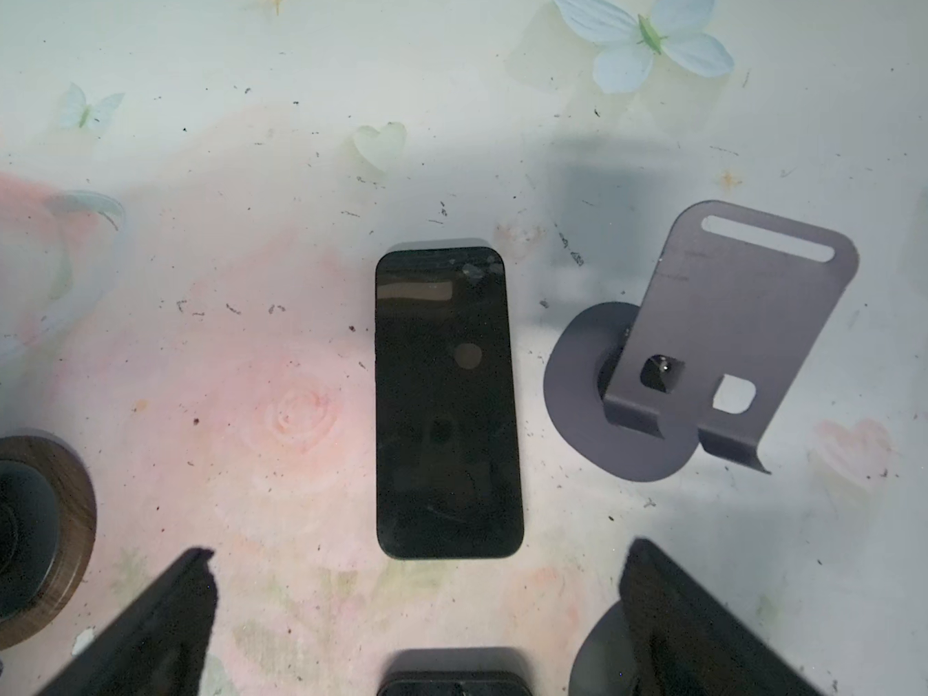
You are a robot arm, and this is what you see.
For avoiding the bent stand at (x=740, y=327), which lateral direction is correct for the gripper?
left

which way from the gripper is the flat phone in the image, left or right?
right

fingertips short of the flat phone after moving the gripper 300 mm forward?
no

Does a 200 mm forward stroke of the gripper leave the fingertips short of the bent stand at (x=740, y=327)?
no

